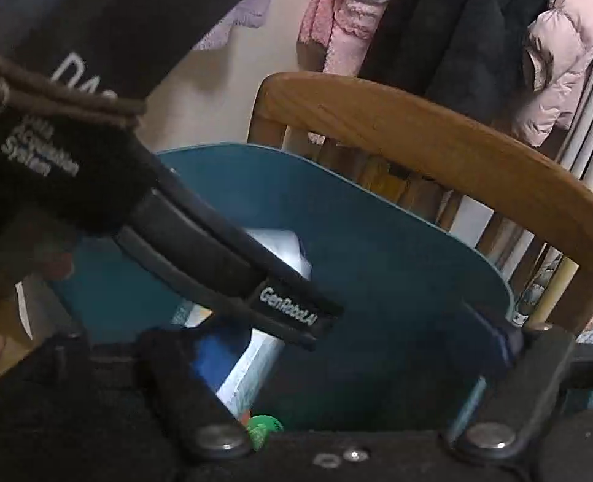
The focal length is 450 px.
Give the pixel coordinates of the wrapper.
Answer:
[260, 352]

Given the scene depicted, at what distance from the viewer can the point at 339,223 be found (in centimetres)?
32.9

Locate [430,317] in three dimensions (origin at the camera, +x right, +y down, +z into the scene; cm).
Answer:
(9.0, 5.3, 30.0)

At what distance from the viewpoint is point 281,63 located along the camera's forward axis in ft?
3.464

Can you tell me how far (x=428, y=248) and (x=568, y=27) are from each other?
78.5cm

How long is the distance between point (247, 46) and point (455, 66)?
0.458 m

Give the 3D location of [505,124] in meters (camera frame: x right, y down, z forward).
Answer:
(0.479, -0.265, 0.951)

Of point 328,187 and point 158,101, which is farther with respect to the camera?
point 158,101

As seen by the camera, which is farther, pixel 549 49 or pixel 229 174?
pixel 549 49

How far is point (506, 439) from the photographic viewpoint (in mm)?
55

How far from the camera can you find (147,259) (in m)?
0.115

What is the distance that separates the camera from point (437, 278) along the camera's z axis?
0.293 metres

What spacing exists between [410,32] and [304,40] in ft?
1.089

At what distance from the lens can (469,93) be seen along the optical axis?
75.1 cm

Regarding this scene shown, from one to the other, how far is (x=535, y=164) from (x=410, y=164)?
0.136 m

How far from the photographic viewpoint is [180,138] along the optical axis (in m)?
0.939

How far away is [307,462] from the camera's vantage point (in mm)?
57

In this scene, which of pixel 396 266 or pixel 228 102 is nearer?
pixel 396 266
